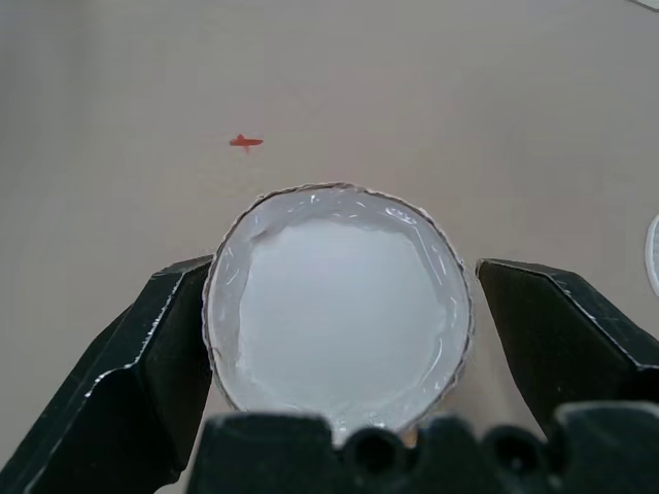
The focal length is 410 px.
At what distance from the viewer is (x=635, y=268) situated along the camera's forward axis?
0.15m

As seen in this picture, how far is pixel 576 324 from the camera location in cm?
6.8

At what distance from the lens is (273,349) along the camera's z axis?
8.0cm

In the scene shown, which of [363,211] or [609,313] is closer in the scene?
[609,313]

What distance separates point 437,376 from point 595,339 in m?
0.03

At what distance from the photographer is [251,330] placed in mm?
80

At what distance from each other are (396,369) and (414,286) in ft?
0.06

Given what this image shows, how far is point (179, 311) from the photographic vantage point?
0.07 m

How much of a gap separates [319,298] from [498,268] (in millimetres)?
44

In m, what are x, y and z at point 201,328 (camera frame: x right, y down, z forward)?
(-0.026, 0.018, 0.087)

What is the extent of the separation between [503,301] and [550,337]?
0.02m

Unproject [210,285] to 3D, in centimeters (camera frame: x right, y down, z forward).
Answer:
(-2.3, 0.8, 8.2)

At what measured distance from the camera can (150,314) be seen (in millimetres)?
68

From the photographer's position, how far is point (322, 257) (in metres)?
0.09

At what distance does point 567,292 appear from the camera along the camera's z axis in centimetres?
7.2

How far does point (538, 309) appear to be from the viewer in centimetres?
7.9

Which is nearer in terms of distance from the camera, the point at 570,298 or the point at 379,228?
the point at 570,298

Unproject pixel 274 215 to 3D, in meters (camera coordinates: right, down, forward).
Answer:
(-0.011, -0.007, 0.092)

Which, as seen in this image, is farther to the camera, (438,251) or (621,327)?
(438,251)

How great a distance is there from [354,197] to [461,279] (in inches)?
1.18

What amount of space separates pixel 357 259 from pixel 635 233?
132 mm
